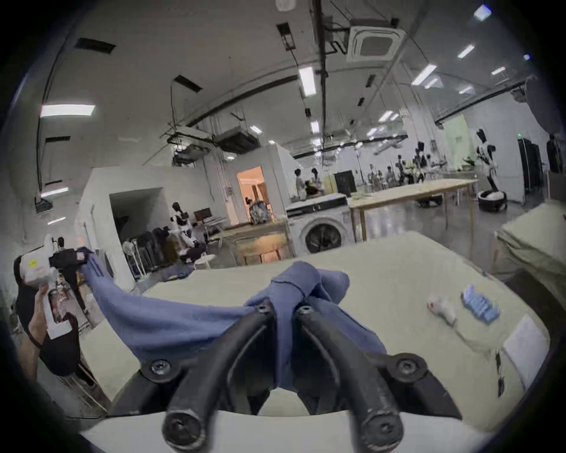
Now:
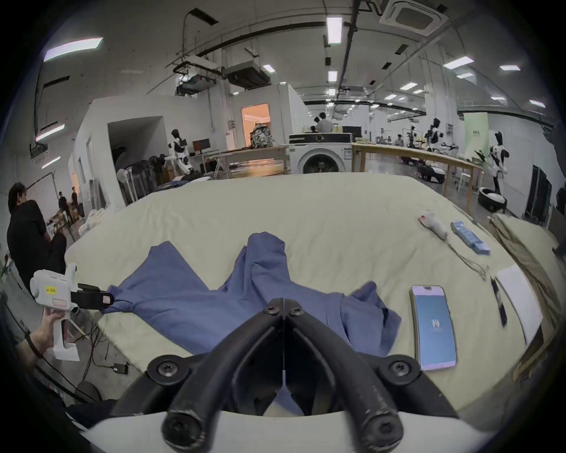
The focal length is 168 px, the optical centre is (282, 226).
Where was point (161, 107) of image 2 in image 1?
[160, 178]
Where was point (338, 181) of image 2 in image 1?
[343, 265]
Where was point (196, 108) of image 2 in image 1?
[194, 178]
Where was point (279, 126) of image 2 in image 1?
[275, 186]
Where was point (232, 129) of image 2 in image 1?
[230, 196]
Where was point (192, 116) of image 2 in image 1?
[191, 185]
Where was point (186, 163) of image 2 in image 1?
[189, 236]
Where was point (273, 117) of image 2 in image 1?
[267, 178]
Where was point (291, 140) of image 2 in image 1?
[289, 214]
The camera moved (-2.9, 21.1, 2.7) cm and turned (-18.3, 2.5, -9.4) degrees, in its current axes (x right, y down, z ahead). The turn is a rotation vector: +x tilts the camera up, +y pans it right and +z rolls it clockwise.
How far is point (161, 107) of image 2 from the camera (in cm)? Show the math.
In image 1: (160, 178)
Lens distortion: too large to triangulate
Depth by eye ≈ 333.7 cm
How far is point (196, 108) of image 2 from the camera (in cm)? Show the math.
In image 1: (194, 178)
Lens distortion: too large to triangulate
Depth by eye ≈ 463.4 cm
